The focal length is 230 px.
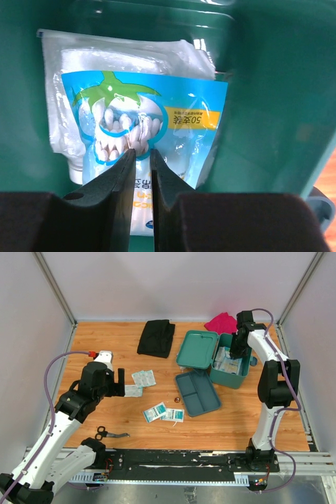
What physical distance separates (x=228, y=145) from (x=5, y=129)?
16.7 cm

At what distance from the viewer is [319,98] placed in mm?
92

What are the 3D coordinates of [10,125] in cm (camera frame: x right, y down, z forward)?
(-9.7, 0.0, 13.1)

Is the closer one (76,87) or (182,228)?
(182,228)

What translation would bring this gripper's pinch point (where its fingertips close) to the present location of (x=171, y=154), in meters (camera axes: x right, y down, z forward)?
(0.019, 0.001, 0.008)

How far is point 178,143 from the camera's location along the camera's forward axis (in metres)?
0.155

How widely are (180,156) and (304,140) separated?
7.9 cm

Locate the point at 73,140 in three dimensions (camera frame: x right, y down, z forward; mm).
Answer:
(-71, 11, 165)

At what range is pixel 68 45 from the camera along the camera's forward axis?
0.140 m

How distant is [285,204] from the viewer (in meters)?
0.034

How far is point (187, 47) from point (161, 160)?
7.5 centimetres

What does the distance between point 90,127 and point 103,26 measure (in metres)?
0.088

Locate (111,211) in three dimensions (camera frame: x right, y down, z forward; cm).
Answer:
(-1.7, 2.5, 6.6)

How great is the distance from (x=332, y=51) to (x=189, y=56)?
0.079 metres

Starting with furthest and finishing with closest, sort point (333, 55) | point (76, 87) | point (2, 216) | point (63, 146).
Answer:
point (63, 146), point (76, 87), point (333, 55), point (2, 216)

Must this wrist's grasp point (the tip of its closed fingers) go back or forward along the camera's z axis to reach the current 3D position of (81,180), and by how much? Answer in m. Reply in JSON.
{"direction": "forward", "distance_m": 0.040}

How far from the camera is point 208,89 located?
5.63 inches

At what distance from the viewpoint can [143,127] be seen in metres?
0.146

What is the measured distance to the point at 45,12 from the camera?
0.487ft

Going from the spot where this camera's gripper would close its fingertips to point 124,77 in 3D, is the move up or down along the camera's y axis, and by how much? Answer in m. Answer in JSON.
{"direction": "up", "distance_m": 0.047}

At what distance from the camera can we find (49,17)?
154 millimetres

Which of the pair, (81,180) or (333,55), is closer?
(333,55)

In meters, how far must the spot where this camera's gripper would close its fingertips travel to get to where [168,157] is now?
0.019

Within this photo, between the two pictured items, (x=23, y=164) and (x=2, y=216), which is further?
(x=23, y=164)

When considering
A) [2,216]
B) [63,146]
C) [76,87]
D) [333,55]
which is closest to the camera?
[2,216]

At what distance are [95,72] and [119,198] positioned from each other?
0.084 m

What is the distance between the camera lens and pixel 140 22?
0.177 metres
